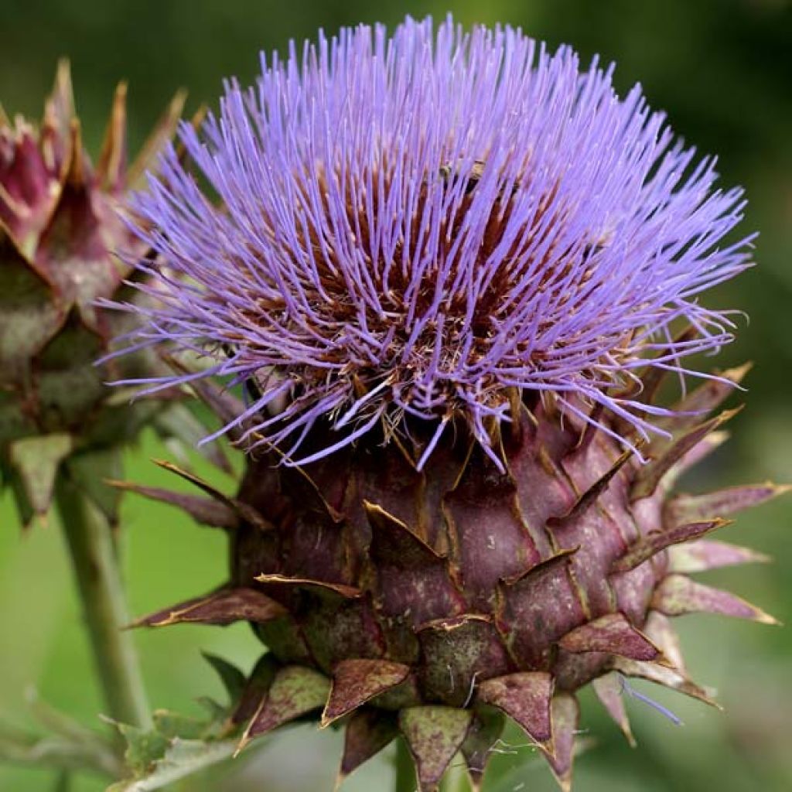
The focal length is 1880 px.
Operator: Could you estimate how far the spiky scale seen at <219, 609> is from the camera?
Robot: Approximately 8.5 inches.
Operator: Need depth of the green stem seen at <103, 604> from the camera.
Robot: About 10.5 inches from the camera.
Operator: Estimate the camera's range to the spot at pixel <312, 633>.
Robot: Around 8.4 inches.
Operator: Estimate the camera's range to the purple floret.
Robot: 8.2 inches or so.
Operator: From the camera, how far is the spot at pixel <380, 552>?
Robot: Around 8.3 inches.
